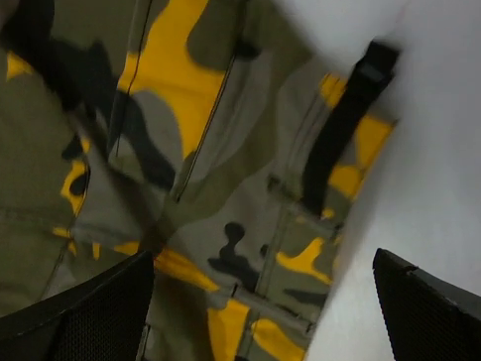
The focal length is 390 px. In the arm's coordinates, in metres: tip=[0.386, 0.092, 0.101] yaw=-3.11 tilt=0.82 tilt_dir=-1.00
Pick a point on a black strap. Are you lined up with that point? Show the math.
Black strap: pixel (349, 115)
Going straight down, the gripper lands at: (329, 221)
Gap right in the image ~ 0.009 m
Gap up in the image ~ 0.056 m
Image right, in the arm's axes = (cos(yaw), sin(yaw)) = (cos(-3.11), sin(-3.11)) = (-1.000, -0.032)
Image up, in the arm's axes = (-sin(yaw), cos(yaw)) = (0.032, -1.000)
Move = gap right * image right + gap up * image up = 0.009 * (-1.000, -0.032) + 0.056 * (0.032, -1.000) = (-0.007, -0.056) m
Target = tip + move = (0.386, 0.092) + (-0.007, -0.056) = (0.379, 0.036) m
Distance to move = sqrt((-0.007)**2 + (-0.056)**2) = 0.056 m
Lined up (within 0.02 m)? 0.056 >= 0.02, so no
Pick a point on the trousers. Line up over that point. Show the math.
Trousers: pixel (189, 196)
Going straight down, the gripper lands at: (329, 221)
Gap right in the image ~ -0.097 m
Gap up in the image ~ 0.006 m
Image right, in the arm's axes = (cos(yaw), sin(yaw)) = (cos(-3.11), sin(-3.11)) = (-1.000, -0.032)
Image up, in the arm's axes = (-sin(yaw), cos(yaw)) = (0.032, -1.000)
Move = gap right * image right + gap up * image up = -0.097 * (-1.000, -0.032) + 0.006 * (0.032, -1.000) = (0.097, -0.003) m
Target = tip + move = (0.386, 0.092) + (0.097, -0.003) = (0.483, 0.089) m
Distance to move = sqrt(0.097**2 + (-0.003)**2) = 0.097 m
Lined up before moving (within 0.02 m)? 0.097 >= 0.02, so no
